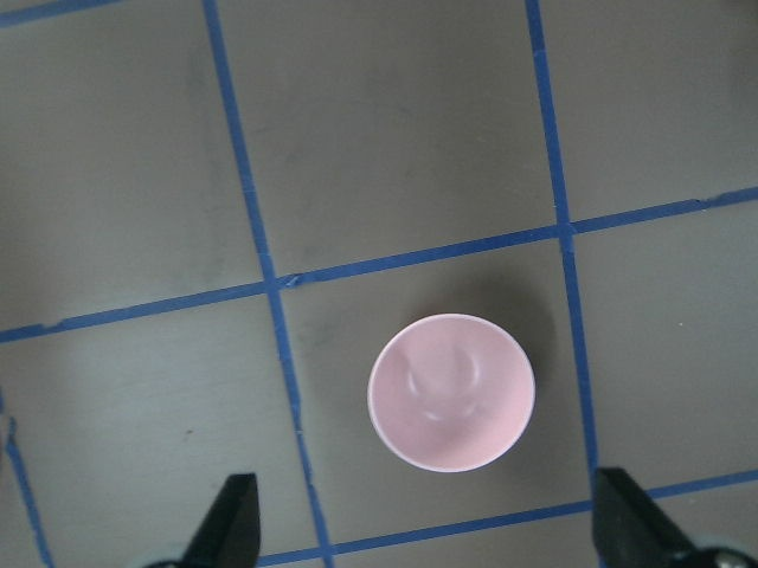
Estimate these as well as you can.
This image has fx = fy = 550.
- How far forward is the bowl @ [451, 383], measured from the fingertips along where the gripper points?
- 28.2 centimetres
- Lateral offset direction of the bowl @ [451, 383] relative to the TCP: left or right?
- right
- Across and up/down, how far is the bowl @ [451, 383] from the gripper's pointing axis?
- 4.3 centimetres to the right, then 5.1 centimetres down
